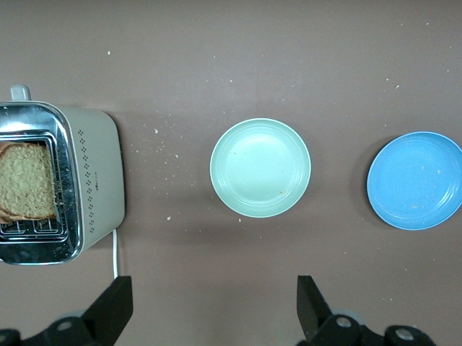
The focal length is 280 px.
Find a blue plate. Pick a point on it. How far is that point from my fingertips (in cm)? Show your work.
Where the fingertips would meet: pixel (215, 281), depth: about 16.4 cm
Blue plate: pixel (414, 179), depth: about 56.3 cm
Forward = object depth - fingertip depth = 56.3 - 16.4 = 39.9 cm
Right of the fingertips: about 37.8 cm
Down from the fingertips: about -5.5 cm
Total distance = sqrt(forward^2 + right^2 + down^2) = sqrt(39.9^2 + 37.8^2 + (-5.5)^2) = 55.2 cm
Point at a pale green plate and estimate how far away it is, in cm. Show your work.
Pixel: (260, 167)
Edges: (224, 203), (295, 132)
Size in pixels = sqrt((295 - 224)^2 + (203 - 132)^2) = 100 px
True size: about 19.8 cm
Distance = focal length * true size / size in pixels = 280 * 19.8 / 100 = 55.4 cm
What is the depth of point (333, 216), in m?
0.585
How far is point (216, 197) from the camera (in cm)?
58.7
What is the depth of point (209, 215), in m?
0.593
